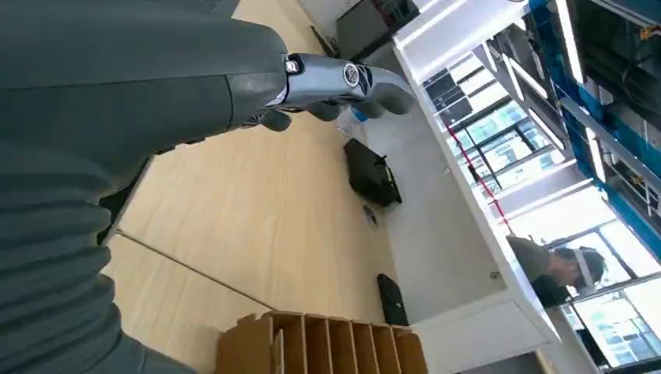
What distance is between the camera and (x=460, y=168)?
0.608 metres

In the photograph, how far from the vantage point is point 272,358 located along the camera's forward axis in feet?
0.919

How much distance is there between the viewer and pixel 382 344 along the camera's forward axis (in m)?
0.348

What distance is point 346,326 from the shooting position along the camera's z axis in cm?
33.8

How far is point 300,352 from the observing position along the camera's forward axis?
299 mm
